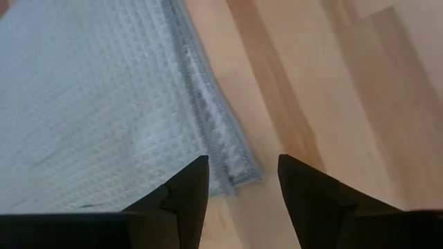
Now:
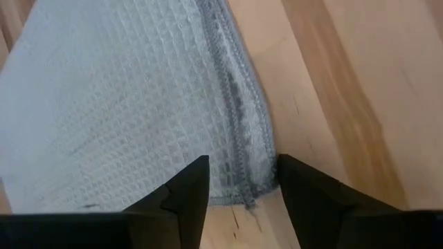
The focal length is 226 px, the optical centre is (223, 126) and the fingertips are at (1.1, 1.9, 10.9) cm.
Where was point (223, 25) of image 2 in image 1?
[191, 50]
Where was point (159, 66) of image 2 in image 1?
[134, 82]
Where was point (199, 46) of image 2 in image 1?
[172, 67]
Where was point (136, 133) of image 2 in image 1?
[109, 144]
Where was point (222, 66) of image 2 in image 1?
[192, 85]
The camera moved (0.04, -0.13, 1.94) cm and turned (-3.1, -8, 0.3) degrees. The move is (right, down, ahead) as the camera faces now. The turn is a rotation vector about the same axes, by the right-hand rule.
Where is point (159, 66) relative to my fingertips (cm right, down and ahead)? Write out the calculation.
In image 1: (134, 82)
Lens distortion: small, but there's too little parallax to triangulate reliably
Estimated depth ≈ 12.9 cm
Right of the camera = (x - centre x) · depth / focal length = (159 - 223) · 12.9 / 226 = -3.7 cm
Down from the camera = (y - centre y) · depth / focal length = (66 - 126) · 12.9 / 226 = -3.4 cm
From the fingertips = (right, down, depth) - fingertips = (-3.7, -3.4, 12.9) - (1.1, 1.9, 10.9) = (-4.8, -5.3, 2.0) cm
Between the fingers? no
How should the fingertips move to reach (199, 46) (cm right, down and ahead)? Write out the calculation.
In image 1: (172, 67)
Lens distortion: small
With the camera's turn undone = (172, 67) rotated by (3.1, 8, -0.3) degrees = (203, 55)
Disparity in y = 55 - 46 = 9 px, too small to triangulate
Estimated depth ≈ 11.4 cm
Right of the camera = (x - centre x) · depth / focal length = (199 - 223) · 11.4 / 226 = -1.2 cm
Down from the camera = (y - centre y) · depth / focal length = (46 - 126) · 11.4 / 226 = -4.0 cm
From the fingertips = (right, down, depth) - fingertips = (-1.2, -4.0, 11.4) - (1.1, 1.9, 10.9) = (-2.3, -5.9, 0.5) cm
Between the fingers? no
